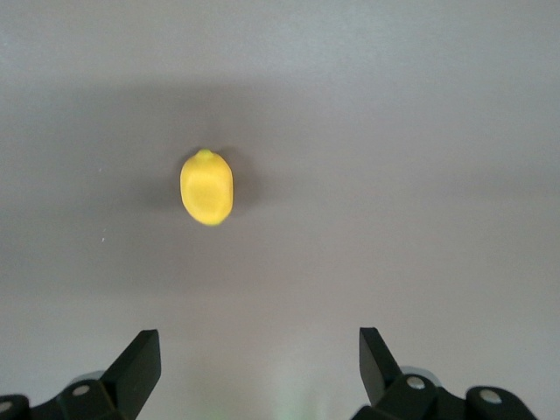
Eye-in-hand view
**Question:** wondering how long the yellow lemon is
a: 0.041 m
b: 0.087 m
c: 0.396 m
d: 0.186 m
**Answer:** b: 0.087 m

**Question:** Ignore everything else; how wide is the yellow lemon?
a: 0.058 m
b: 0.039 m
**Answer:** a: 0.058 m

**Question:** Need depth of the yellow lemon from the camera.
a: 2.378 m
b: 1.291 m
c: 0.381 m
d: 0.701 m
**Answer:** c: 0.381 m

